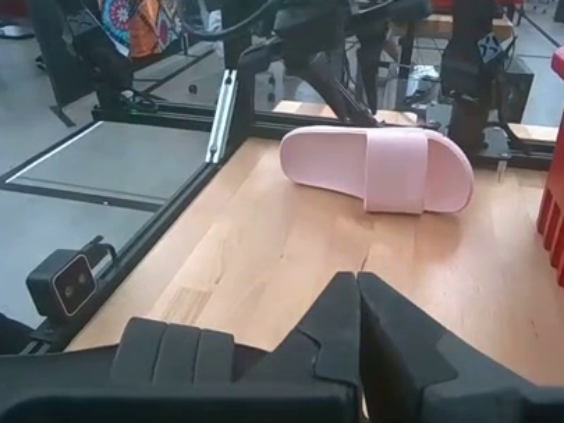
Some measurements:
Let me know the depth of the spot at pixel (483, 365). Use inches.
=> Maybe 2.4 inches.
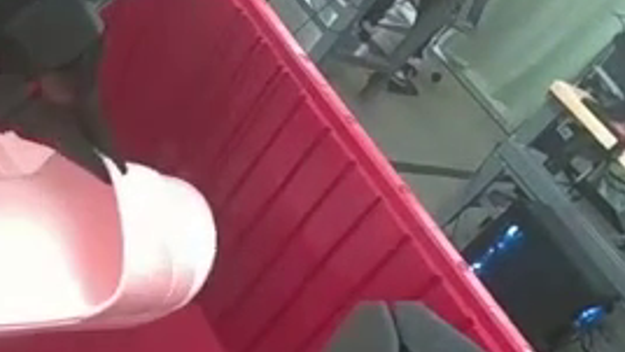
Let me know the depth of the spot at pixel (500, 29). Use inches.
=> Maybe 189.9 inches.
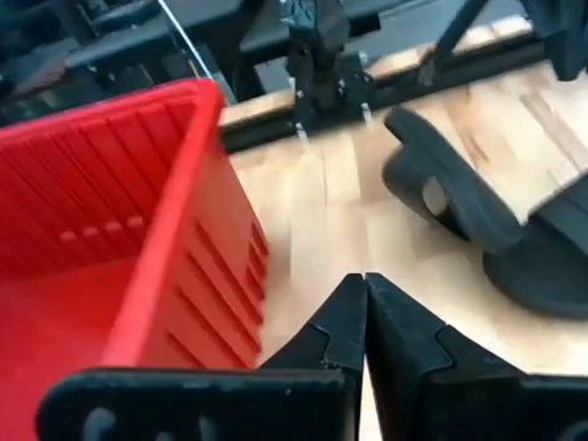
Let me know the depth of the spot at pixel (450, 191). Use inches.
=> Maybe 11.8 inches.
